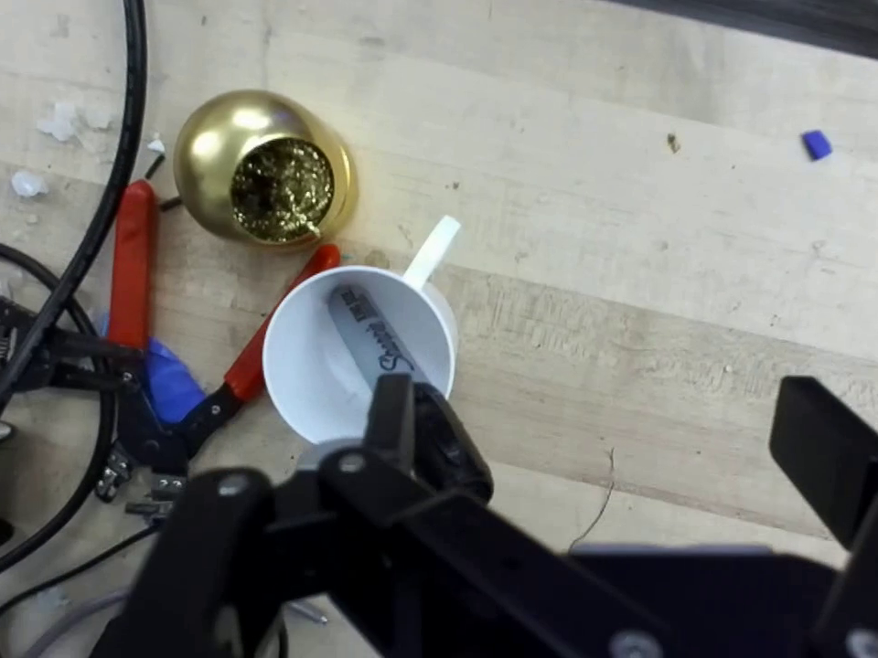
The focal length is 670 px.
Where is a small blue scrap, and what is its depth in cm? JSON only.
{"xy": [815, 145], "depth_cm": 31.3}
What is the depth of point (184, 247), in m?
0.334
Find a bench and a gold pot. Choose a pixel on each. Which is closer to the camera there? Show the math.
Bench: pixel (612, 202), depth ≈ 32.2 cm
Gold pot: pixel (209, 174), depth ≈ 26.4 cm
Depths: 26.4 < 32.2
Answer: gold pot
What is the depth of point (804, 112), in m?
0.313
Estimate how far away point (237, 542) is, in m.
0.095
